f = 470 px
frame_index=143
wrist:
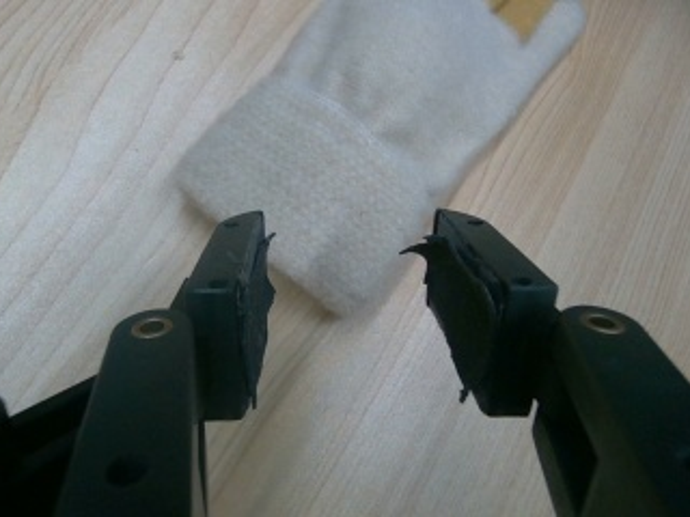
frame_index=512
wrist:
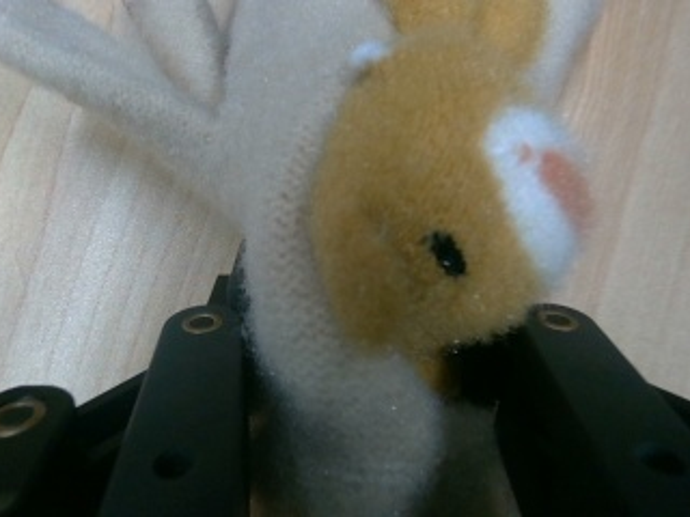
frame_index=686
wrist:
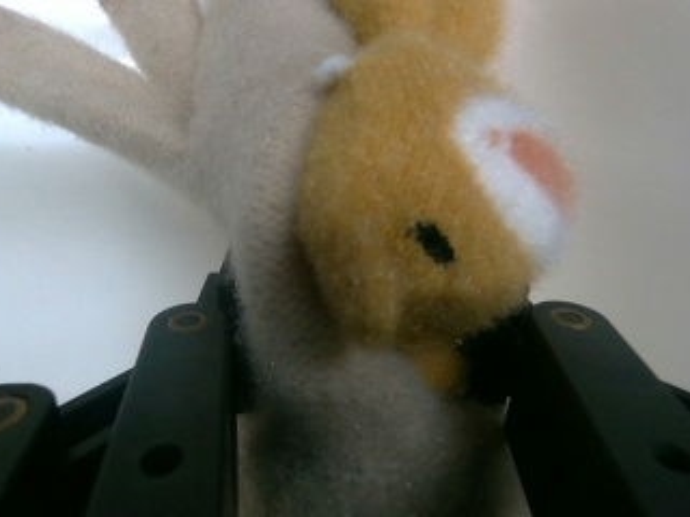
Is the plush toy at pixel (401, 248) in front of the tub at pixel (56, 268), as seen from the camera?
Yes.
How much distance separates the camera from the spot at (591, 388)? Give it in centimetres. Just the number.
6.3
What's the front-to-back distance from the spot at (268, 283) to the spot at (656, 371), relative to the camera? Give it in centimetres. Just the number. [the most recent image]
13.2
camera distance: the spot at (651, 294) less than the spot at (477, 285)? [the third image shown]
No.
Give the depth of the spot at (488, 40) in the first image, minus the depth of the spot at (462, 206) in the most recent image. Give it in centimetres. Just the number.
11.4
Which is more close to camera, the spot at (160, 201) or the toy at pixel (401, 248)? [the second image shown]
toy at pixel (401, 248)
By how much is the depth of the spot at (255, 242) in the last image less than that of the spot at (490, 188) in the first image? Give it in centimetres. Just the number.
11.2
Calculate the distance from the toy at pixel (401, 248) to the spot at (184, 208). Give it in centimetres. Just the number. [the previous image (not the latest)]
7.2
